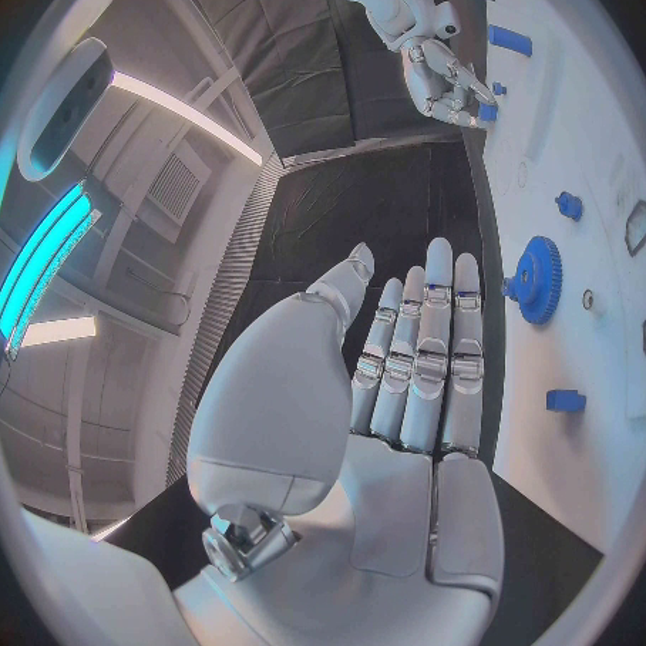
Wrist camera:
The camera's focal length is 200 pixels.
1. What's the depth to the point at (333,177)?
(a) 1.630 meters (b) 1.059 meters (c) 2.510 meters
b
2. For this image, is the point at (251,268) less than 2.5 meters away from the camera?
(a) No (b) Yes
b
